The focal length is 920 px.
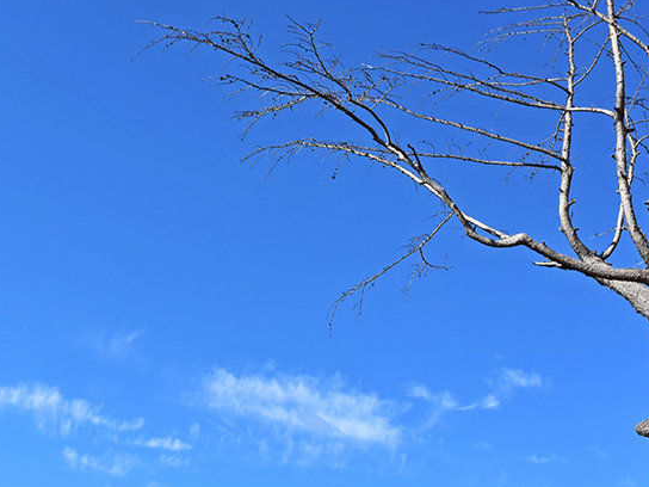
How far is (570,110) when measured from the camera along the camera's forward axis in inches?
554

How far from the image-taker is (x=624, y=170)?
525 inches

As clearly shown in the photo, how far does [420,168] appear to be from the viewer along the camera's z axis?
13905 mm

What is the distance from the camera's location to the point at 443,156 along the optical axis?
1396 cm

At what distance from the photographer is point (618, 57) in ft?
45.2

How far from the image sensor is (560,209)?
1338cm

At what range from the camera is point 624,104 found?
44.5 feet

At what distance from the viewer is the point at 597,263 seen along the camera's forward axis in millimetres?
12703
